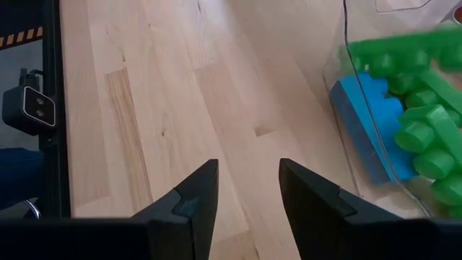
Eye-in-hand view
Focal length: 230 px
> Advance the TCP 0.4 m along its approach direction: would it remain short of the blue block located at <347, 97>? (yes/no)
no
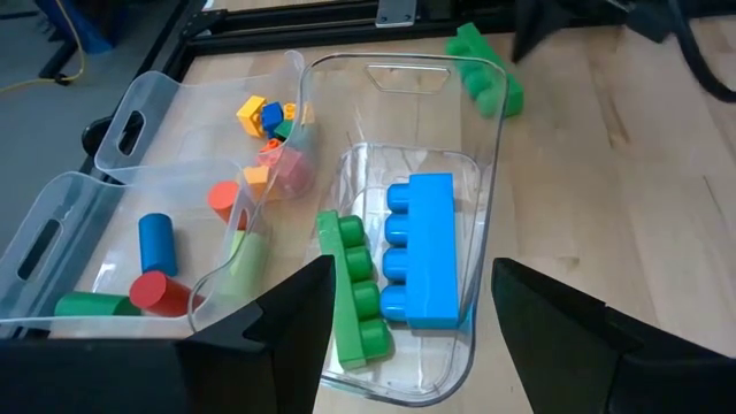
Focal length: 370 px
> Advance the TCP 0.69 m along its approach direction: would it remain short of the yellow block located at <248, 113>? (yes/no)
no
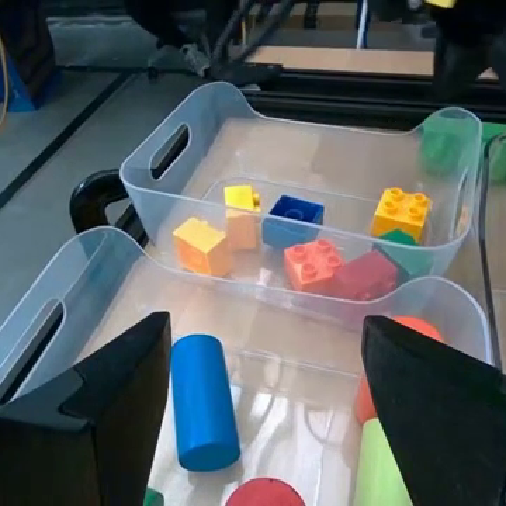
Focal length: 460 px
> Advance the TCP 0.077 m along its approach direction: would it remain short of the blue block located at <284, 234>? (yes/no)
yes
